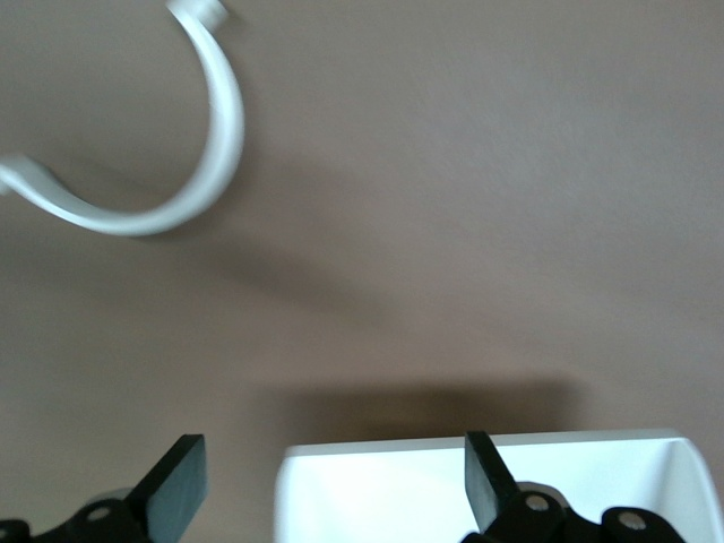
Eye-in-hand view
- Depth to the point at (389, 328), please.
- 0.345 meters
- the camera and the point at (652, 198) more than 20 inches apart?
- no
